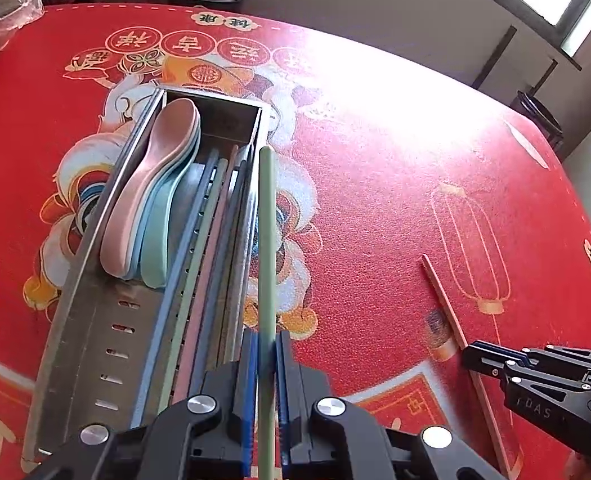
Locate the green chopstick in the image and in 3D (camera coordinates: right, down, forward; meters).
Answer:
(267,236), at (-0.011, -0.002, 0.136)

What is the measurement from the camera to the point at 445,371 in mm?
236

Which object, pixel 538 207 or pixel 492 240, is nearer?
pixel 492 240

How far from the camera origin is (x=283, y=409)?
3.03 inches

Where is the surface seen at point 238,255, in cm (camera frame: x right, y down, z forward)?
(-3.1, 0.8, 19.1)

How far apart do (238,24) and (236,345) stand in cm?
46.6

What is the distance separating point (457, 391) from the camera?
0.23 m

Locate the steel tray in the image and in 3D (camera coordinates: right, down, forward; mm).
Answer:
(87,342), at (-121, 60, 171)

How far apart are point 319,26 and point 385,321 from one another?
47.92 inches

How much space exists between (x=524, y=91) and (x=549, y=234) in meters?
1.41

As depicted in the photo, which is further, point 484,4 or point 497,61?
point 497,61

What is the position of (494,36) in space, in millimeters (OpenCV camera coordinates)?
(866, -858, 1108)

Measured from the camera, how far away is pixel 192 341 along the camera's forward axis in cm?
19.1

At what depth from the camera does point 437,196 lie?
1.130 ft

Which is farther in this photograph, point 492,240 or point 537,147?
point 537,147

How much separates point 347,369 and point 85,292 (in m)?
0.17

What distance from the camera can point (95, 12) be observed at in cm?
37.8

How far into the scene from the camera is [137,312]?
0.630ft

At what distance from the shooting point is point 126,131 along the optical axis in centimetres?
26.6
